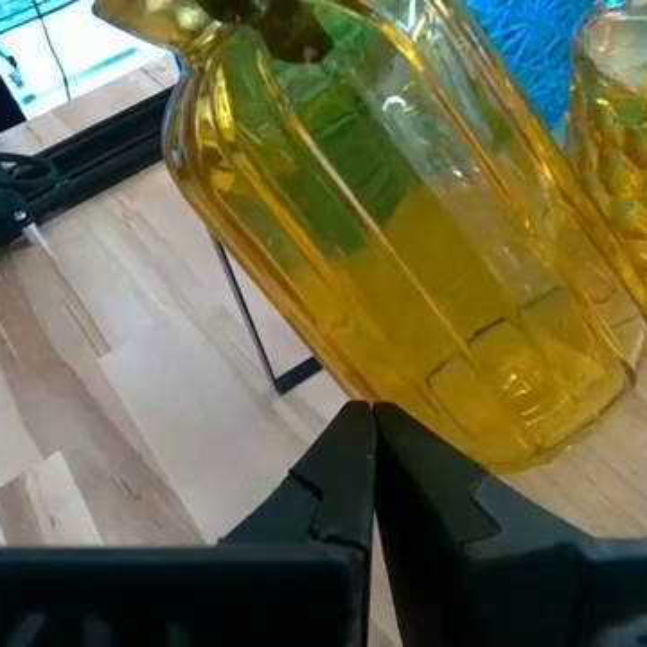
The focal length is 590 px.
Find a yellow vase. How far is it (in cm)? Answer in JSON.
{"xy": [367, 164], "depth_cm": 8.7}
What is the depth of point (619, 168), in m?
0.123
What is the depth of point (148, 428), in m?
0.345
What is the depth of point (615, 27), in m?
0.120
